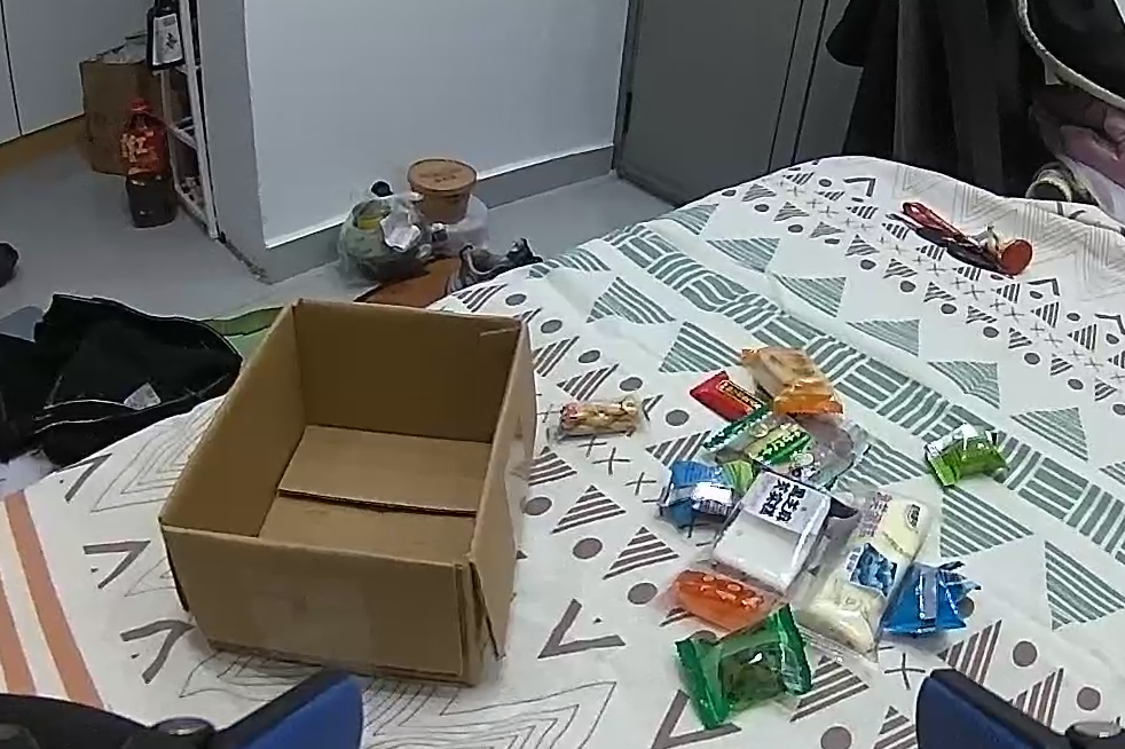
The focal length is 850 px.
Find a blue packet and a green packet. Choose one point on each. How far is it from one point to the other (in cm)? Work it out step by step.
Blue packet: at (927, 606), depth ~ 43.2 cm
Green packet: at (762, 662), depth ~ 39.8 cm
Difference in the image plane ~ 9.6 cm
Depth difference = 43.2 - 39.8 = 3.4 cm
Distance = sqrt(difference in the image plane**2 + depth difference**2) = sqrt(9.6**2 + 3.4**2) = 10.2 cm
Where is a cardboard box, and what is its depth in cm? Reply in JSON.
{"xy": [341, 518], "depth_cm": 48.4}
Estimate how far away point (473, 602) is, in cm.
37.1
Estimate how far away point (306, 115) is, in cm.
136.1
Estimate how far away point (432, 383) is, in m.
0.52
